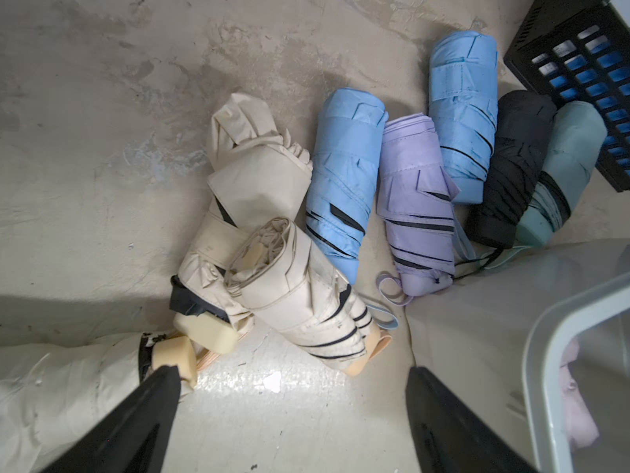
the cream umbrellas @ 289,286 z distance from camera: 15.8 cm
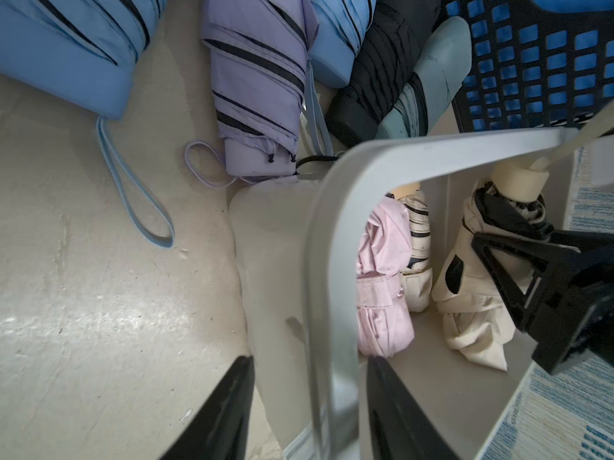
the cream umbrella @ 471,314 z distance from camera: 25.4 cm
